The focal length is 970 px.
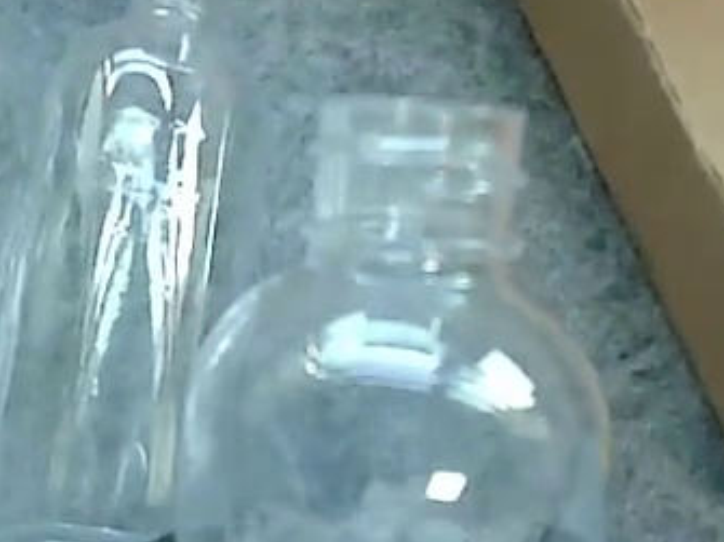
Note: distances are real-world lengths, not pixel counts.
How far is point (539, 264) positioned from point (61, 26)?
11.4cm

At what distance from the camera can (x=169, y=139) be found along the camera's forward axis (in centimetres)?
17.3

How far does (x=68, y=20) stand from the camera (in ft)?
0.71

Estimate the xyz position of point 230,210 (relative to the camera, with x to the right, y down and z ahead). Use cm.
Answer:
(-2.7, -1.2, 19.8)

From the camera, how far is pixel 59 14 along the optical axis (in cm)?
21.7

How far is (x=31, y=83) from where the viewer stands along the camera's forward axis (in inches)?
8.23

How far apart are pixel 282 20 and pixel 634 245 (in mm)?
89

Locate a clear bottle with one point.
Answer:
[385, 502]

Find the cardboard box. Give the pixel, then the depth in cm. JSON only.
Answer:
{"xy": [677, 175], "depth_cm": 16.9}

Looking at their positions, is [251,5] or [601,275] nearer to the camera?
[601,275]

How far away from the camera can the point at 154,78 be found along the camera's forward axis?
0.17 m

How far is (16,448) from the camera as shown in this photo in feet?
0.56

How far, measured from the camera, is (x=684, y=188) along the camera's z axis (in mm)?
167

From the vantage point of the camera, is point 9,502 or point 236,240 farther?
point 236,240

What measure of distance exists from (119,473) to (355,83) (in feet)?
0.31

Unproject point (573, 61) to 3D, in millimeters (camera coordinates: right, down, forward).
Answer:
(41, -40, 196)

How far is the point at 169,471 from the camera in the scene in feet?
0.57

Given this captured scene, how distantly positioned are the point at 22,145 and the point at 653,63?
0.12 meters
